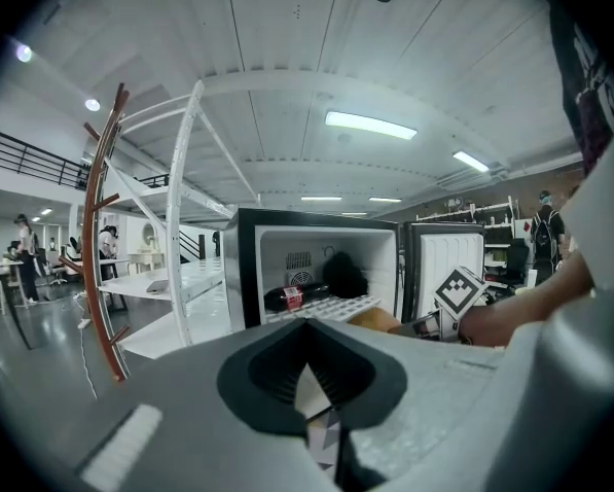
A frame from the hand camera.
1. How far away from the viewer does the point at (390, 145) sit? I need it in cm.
I'd estimate 233.2 centimeters.
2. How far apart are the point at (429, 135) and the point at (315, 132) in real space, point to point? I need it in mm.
About 1911 millimeters.
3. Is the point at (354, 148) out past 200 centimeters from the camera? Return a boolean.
True
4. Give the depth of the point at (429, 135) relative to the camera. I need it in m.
Depth: 1.827 meters.
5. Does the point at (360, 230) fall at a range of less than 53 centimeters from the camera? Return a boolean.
True
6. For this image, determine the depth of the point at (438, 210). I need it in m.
Estimated at 3.731 meters.
